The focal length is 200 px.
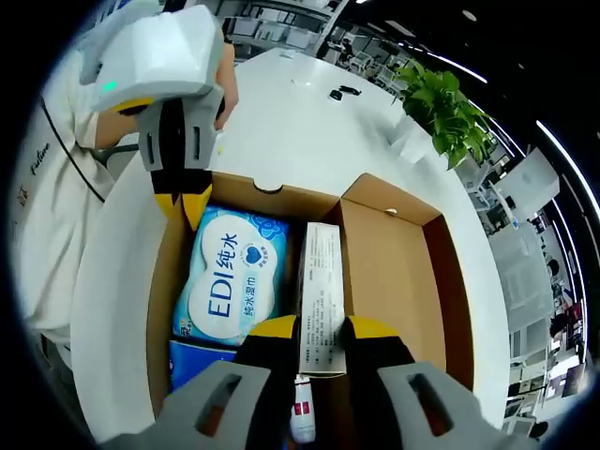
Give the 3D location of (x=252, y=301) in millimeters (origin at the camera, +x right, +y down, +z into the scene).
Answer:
(-52, 59, 148)

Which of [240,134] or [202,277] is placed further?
[240,134]

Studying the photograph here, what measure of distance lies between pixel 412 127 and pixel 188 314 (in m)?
0.65

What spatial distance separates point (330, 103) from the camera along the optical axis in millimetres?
582

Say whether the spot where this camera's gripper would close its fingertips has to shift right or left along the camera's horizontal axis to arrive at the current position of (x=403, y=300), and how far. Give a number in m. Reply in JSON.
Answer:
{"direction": "right", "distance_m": 0.078}

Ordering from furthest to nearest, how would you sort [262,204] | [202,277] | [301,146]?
[301,146]
[262,204]
[202,277]

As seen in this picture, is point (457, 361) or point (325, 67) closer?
point (457, 361)

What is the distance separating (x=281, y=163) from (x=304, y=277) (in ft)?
0.85

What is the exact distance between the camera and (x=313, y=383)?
15.7cm

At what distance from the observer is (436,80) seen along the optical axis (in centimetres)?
34.9

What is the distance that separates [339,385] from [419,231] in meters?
0.22

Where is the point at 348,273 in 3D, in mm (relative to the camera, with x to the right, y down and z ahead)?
(28, 38, 164)

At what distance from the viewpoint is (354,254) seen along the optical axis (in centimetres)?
17.6

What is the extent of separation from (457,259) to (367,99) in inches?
36.84

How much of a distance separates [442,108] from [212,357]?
2.187ft

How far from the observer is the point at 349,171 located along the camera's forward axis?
401 millimetres

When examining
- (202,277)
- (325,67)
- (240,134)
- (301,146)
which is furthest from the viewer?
(325,67)

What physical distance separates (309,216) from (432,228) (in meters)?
0.18

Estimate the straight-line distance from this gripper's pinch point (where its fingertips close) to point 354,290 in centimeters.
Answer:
3.6

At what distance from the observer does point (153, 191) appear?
207 millimetres

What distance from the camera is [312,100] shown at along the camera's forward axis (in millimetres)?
540

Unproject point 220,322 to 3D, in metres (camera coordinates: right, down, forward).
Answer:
(-0.074, 0.073, 0.129)

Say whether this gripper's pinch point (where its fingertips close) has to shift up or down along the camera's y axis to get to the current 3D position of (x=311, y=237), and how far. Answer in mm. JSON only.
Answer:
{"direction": "up", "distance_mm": 49}

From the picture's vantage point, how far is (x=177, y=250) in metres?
0.14

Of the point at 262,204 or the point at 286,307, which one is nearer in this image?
the point at 286,307

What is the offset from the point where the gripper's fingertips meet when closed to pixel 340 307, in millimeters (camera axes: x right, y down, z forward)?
(4, -7, -13)

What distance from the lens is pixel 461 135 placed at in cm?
39.8
